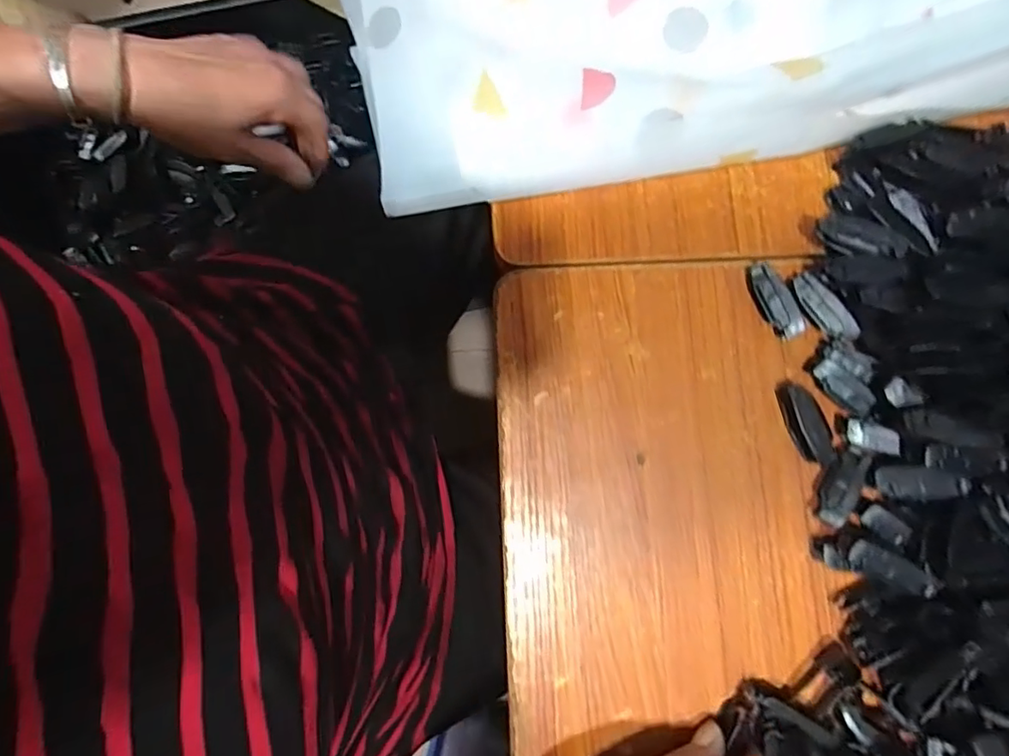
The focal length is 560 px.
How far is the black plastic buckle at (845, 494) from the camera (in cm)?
32.9
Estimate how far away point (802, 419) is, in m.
0.33
